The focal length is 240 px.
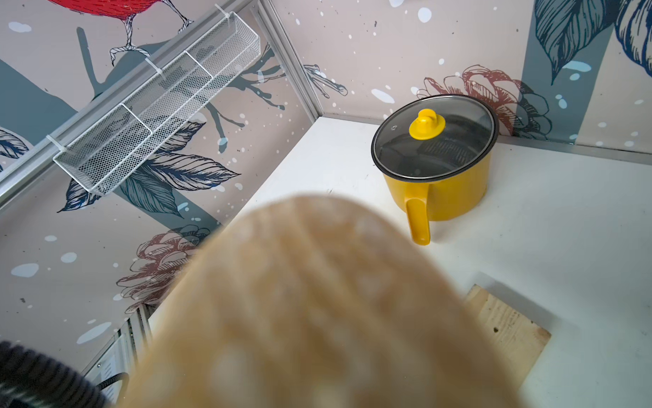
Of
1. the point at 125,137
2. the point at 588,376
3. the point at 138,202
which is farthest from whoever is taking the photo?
the point at 138,202

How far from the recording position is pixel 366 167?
556 millimetres

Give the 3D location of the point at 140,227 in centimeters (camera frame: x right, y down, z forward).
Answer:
(-46.2, 5.4, 58.7)

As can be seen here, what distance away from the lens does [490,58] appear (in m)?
0.400

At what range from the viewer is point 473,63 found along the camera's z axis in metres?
0.422

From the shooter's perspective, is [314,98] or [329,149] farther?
[314,98]

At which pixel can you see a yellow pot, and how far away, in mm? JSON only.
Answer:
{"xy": [439, 172], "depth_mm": 320}

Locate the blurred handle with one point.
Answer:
[314, 312]

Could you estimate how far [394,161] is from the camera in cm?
36.2

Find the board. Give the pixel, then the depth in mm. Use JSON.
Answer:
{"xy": [506, 327], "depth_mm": 273}

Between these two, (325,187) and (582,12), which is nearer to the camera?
(582,12)

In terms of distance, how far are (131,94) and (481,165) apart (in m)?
0.617

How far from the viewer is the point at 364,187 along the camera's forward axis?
1.721 feet

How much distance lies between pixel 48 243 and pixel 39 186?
116 mm

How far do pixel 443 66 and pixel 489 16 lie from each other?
10.2cm

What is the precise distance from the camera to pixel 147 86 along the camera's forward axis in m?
0.470

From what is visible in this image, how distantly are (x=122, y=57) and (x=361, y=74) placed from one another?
1.710ft

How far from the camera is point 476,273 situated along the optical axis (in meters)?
0.349

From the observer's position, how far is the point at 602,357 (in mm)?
260

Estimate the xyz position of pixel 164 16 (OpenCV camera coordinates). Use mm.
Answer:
(-344, -373, 495)
